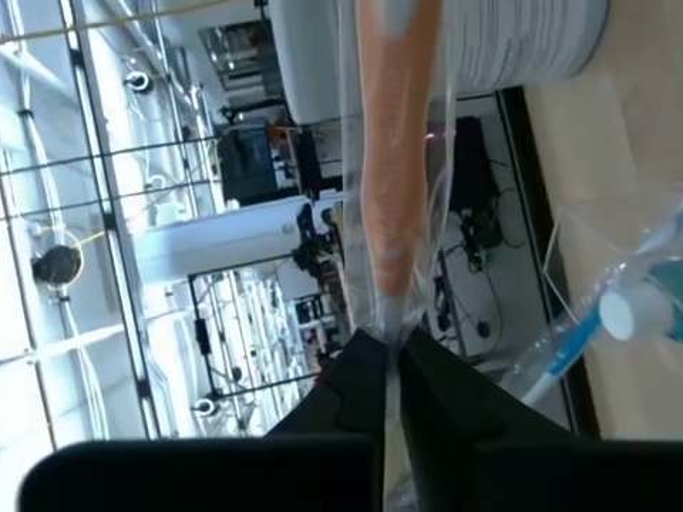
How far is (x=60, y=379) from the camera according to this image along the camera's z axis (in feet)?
10.303

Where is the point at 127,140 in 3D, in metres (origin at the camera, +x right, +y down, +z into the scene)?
(-1.749, -0.947, 3.775)

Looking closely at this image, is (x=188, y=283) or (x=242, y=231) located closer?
(x=242, y=231)

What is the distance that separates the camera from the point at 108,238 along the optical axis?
11.833 feet

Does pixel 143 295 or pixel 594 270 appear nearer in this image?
pixel 594 270

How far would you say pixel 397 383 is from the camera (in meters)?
0.091

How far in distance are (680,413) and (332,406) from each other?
340 millimetres

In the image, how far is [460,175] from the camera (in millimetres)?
2400

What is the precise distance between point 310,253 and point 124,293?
163.8 centimetres

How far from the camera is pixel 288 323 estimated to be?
3725 mm

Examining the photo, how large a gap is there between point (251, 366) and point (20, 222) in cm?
189.9

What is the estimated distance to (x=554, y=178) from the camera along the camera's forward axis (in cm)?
39.6

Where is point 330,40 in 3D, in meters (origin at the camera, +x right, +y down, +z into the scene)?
(-0.006, -0.129, 0.276)

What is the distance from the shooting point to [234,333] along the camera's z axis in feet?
12.188

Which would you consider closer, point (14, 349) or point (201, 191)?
point (14, 349)

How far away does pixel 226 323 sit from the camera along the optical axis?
371.2 cm

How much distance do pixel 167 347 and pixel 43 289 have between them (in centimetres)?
103.4
